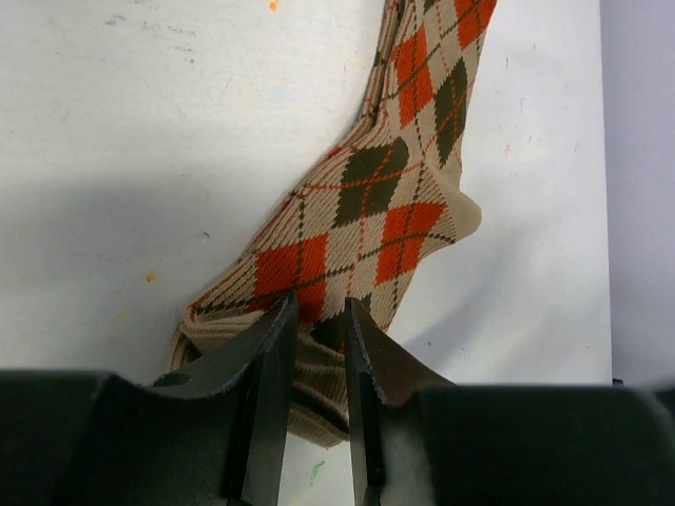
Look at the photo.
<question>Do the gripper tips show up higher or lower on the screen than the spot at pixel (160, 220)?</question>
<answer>Lower.</answer>
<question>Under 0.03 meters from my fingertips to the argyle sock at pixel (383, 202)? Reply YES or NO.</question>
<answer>NO.</answer>
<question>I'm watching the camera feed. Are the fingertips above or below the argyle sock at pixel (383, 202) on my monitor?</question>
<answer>Below.</answer>
